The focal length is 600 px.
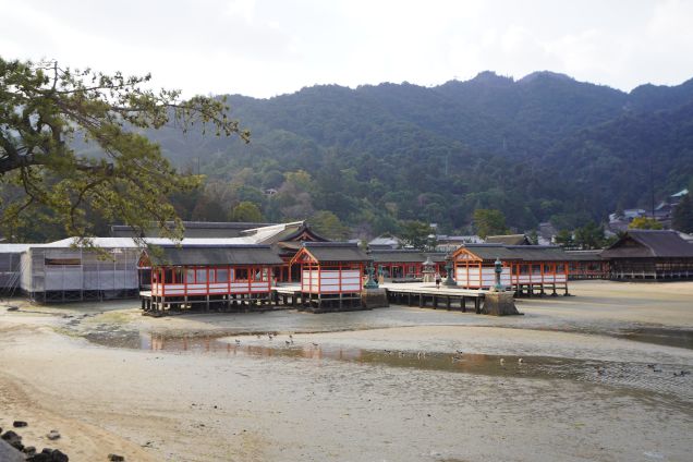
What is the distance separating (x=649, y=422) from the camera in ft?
37.5

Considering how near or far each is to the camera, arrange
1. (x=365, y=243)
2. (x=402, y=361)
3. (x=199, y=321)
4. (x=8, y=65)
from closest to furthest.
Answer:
(x=8, y=65)
(x=402, y=361)
(x=199, y=321)
(x=365, y=243)

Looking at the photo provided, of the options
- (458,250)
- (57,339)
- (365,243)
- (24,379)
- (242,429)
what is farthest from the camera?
(365,243)

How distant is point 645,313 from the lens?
30469 millimetres

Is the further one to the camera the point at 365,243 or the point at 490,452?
the point at 365,243

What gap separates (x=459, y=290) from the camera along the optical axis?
33.0 metres

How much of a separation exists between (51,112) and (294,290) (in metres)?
27.4

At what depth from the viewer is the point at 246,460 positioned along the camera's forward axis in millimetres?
9109

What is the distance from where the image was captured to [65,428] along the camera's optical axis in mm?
10148

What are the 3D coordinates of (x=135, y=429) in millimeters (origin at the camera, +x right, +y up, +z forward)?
(-3659, -3451, 10477)

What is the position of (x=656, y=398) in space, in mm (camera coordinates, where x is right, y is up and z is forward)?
(6773, -3654, 13188)

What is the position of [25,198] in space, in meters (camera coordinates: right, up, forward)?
(-5.49, 0.55, 10.32)

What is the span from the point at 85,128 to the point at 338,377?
29.9ft

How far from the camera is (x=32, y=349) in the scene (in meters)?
19.4

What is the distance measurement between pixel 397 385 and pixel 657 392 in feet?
19.3

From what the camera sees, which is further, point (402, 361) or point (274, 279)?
point (274, 279)

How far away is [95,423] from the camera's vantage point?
10773 millimetres

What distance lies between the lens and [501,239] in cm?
6644

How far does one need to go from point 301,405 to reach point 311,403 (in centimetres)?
27

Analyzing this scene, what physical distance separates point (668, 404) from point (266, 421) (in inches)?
329

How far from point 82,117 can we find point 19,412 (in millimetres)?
5939

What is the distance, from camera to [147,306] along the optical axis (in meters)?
33.0

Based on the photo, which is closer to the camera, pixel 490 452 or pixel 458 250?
pixel 490 452
